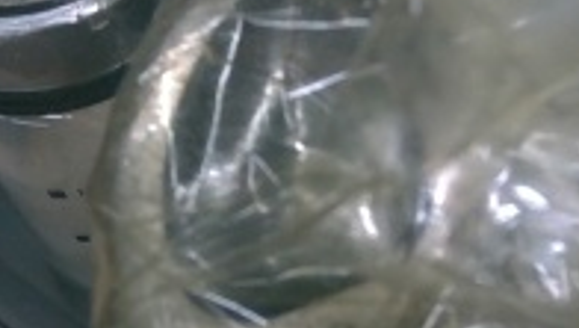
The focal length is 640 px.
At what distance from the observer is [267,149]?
15.3cm

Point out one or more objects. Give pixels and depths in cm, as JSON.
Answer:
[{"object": "shaker", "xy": [13, 22], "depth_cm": 11.1}]

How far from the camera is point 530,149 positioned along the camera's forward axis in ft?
0.48

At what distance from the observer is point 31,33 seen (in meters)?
0.11

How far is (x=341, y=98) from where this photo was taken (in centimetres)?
16.4

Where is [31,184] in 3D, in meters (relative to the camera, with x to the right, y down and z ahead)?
(-0.052, 0.005, 0.140)

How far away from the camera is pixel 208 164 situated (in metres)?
0.15

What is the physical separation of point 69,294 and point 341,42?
0.10 m

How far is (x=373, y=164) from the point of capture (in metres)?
0.15

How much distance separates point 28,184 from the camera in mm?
140

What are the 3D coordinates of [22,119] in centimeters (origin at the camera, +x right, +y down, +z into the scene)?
(-4.7, -0.8, 12.4)

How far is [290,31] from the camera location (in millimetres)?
174

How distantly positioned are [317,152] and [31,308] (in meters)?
0.10
